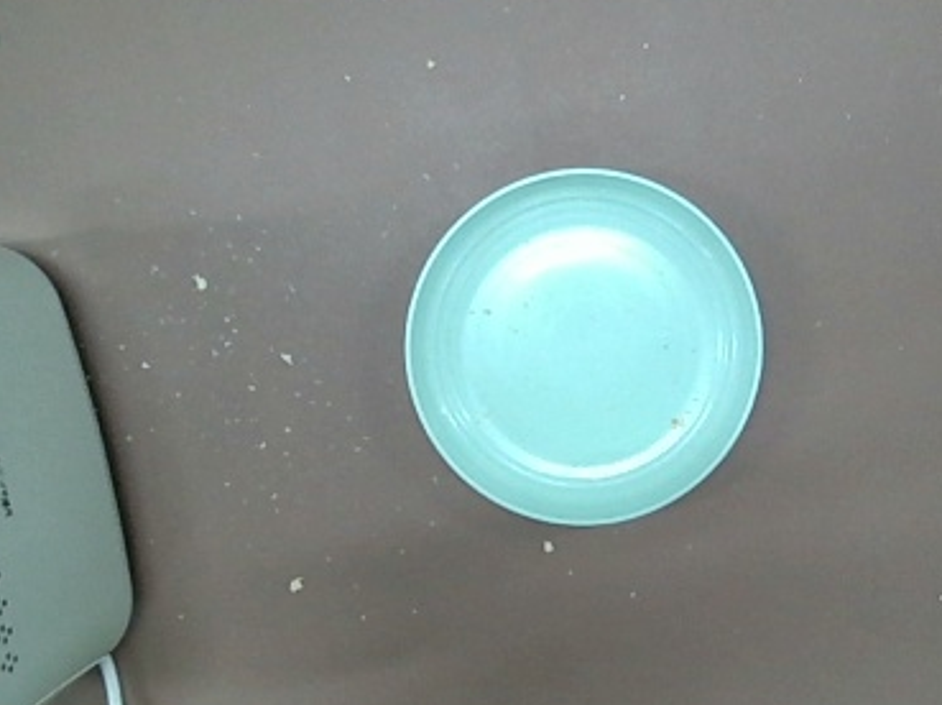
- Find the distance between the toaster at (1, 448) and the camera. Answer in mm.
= 461
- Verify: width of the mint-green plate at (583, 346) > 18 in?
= No.
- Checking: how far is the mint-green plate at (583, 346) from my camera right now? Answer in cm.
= 57
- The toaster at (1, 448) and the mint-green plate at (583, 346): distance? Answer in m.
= 0.30
